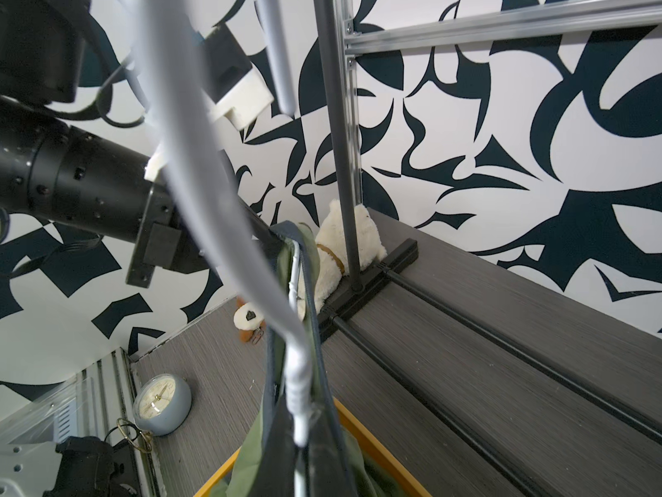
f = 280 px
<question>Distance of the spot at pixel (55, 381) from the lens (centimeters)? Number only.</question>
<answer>52.4</answer>
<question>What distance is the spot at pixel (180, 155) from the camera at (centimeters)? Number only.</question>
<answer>4.1</answer>
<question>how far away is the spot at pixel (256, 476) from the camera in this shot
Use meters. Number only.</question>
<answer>0.060</answer>
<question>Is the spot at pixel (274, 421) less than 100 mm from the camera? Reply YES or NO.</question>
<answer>YES.</answer>
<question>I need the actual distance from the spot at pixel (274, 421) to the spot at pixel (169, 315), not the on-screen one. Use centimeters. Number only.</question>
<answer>67.9</answer>
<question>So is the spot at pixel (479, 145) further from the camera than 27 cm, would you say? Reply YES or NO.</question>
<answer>YES.</answer>
